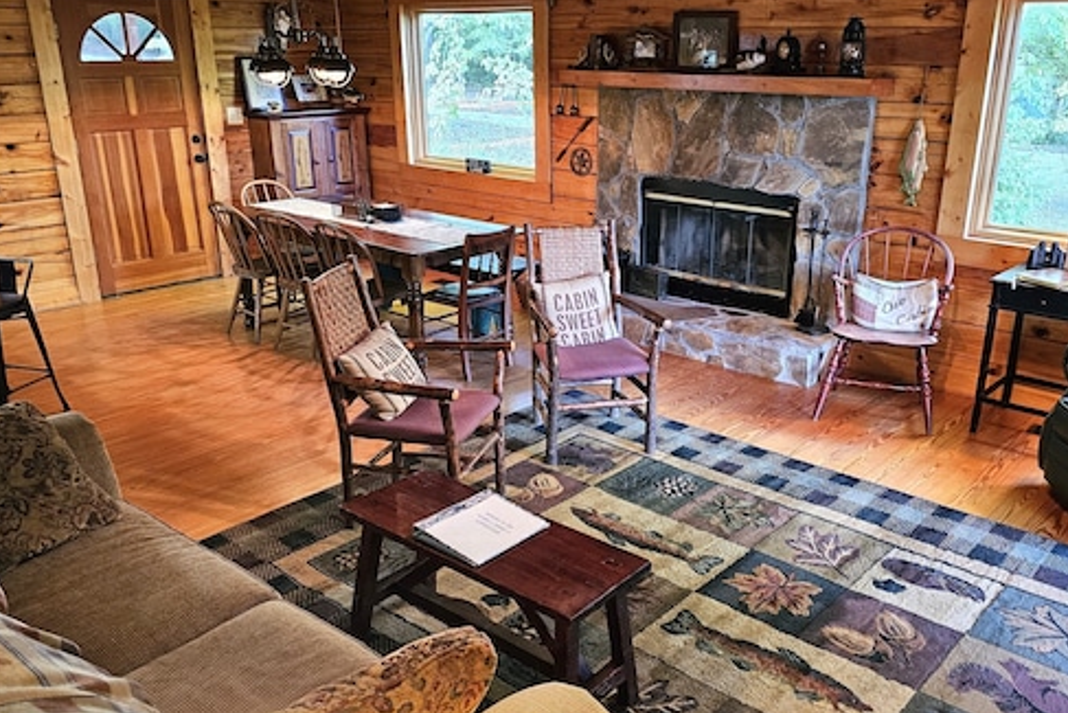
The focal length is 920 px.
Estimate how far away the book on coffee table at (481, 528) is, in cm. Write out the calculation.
Edges: (413, 528), (549, 522)
True size ≈ 35.5 cm
Apparent size = √((549 - 413)² + (528 - 522)²) = 136 px
Depth = focal length × true size / apparent size = 920 × 35.5 / 136 = 240.1 cm
